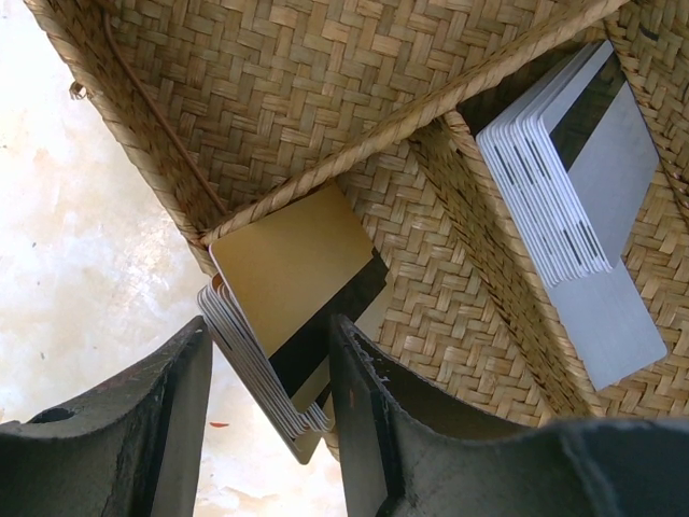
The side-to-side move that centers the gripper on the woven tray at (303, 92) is 1.2 cm right.
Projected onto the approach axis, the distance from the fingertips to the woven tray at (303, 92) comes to 9.0 cm.
